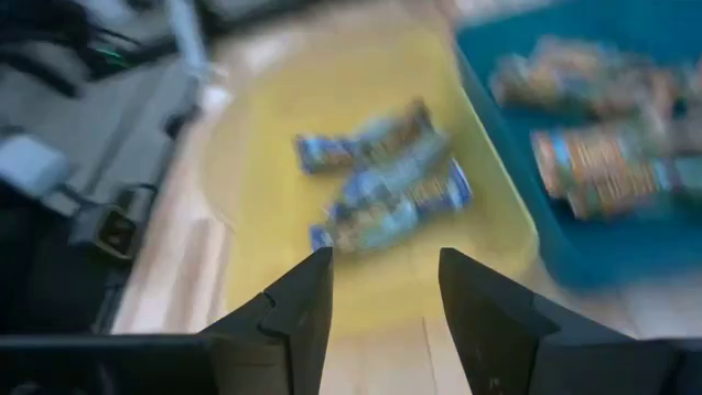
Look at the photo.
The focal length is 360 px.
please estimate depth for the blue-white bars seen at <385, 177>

Approx. 11.9 in

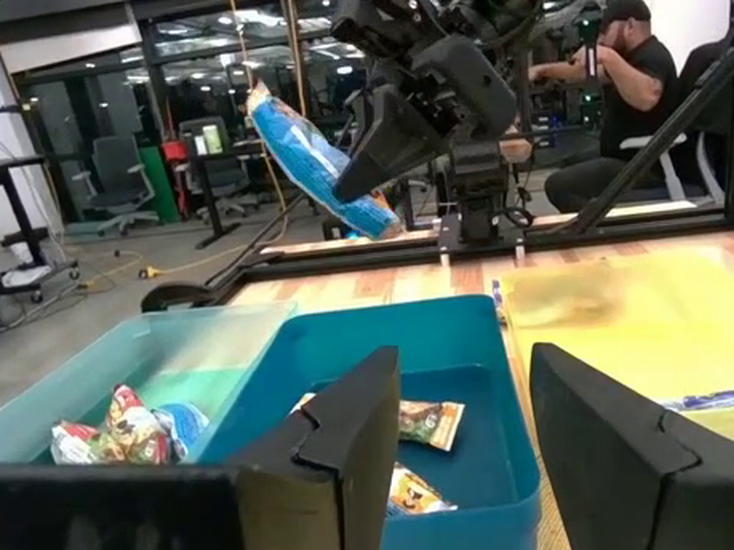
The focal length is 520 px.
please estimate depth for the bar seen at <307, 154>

Approx. 13.5 in

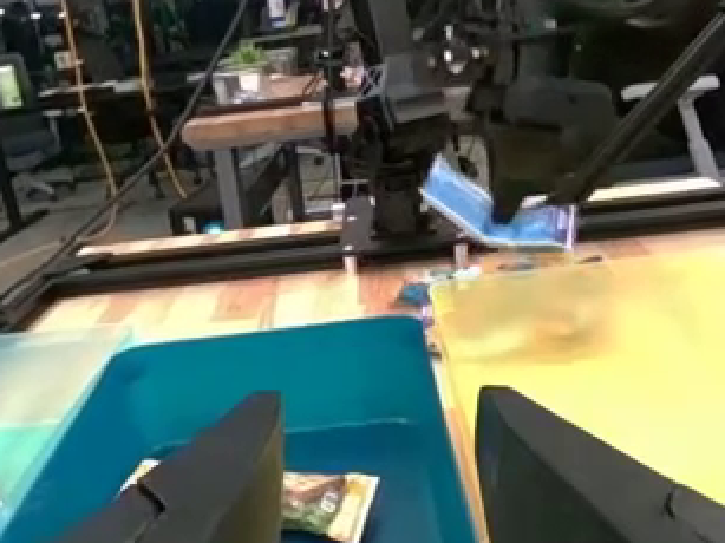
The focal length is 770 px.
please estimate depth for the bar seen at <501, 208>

Approx. 22.6 in

